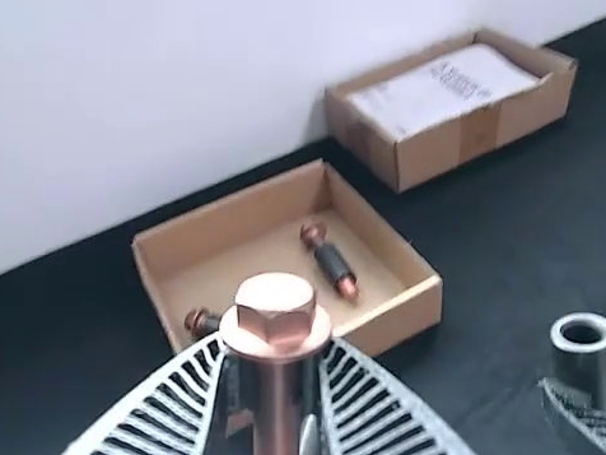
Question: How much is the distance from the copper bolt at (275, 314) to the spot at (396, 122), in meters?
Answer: 0.403 meters

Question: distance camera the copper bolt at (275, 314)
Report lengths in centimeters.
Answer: 11.1 centimeters

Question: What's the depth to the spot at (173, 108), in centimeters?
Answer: 47.3 centimeters

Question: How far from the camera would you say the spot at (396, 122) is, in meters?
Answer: 0.491 meters

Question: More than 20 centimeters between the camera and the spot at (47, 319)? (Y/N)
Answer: Y

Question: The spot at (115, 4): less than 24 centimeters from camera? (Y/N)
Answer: N

